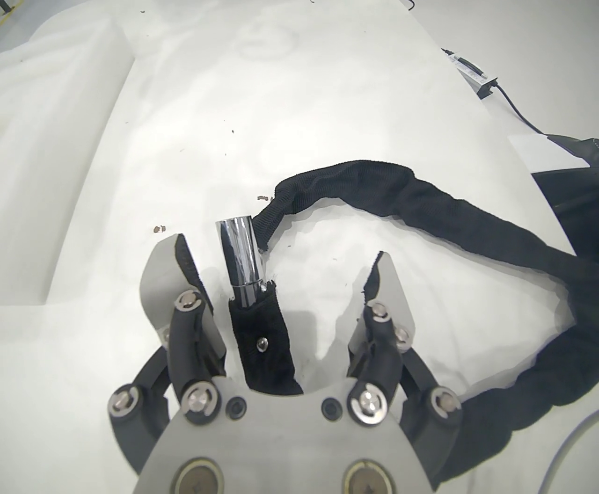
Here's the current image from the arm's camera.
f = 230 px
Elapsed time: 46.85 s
Give the depth of the point at (x=472, y=76) relative to the camera.
=> Close to 968 millimeters.
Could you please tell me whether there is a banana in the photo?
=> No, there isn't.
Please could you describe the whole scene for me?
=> A gripper with two open fingers reaches over a white surface. A thick black fabric-covered loop with a shiny metal cylinder at one end lies in front of it. A large white block stands on the left, and a thin cable and some dark material are visible on the right.
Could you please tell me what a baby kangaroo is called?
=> A joey.
Of the chrome cylinder at (x=238, y=253) and point (x=327, y=83), which sits deeper in the scene?
=> That's point (x=327, y=83).
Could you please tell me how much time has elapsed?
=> The elapsed time is 46.85 s.
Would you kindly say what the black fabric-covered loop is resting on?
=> A white surface.
